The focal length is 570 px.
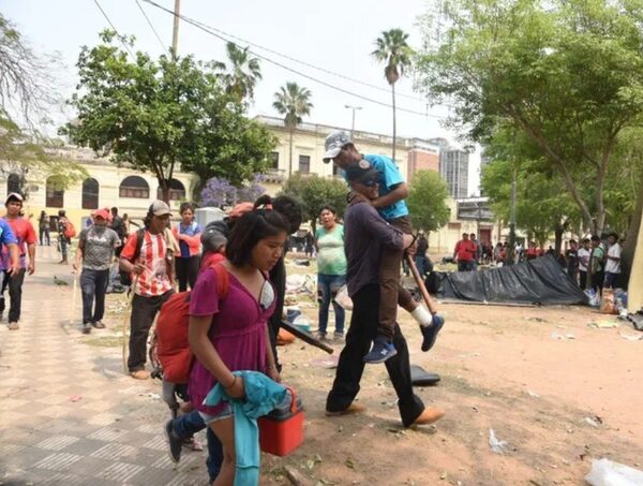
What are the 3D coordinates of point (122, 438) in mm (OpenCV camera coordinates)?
(-1312, 1287, 3754)

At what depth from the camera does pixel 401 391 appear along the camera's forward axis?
3.63m

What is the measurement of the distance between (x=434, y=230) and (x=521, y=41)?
41.5 meters

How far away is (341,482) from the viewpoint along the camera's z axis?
3.11 meters

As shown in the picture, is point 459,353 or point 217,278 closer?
point 217,278

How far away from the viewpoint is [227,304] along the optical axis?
220cm

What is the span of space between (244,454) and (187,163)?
12.3 metres

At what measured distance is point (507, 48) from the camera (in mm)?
12578

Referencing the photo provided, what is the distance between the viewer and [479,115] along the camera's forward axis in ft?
48.4

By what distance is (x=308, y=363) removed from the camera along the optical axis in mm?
5895

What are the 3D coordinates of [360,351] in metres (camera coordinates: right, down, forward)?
(0.25, 0.70, 3.69)

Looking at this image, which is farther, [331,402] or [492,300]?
[492,300]

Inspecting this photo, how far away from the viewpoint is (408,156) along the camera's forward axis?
67.1 m

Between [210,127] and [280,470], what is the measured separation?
11687 millimetres

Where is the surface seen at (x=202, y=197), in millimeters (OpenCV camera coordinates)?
(-3904, -1470, 18578)

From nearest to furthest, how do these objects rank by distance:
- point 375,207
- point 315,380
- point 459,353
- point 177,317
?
point 177,317 < point 375,207 < point 315,380 < point 459,353

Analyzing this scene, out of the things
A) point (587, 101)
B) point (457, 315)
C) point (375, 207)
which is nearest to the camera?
point (375, 207)

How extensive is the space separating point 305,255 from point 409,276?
16407mm

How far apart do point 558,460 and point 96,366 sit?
425 centimetres

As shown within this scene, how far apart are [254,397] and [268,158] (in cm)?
1398

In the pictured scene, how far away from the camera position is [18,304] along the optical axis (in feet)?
24.9

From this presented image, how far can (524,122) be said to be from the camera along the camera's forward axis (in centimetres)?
1404

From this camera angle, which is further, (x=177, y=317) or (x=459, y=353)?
(x=459, y=353)
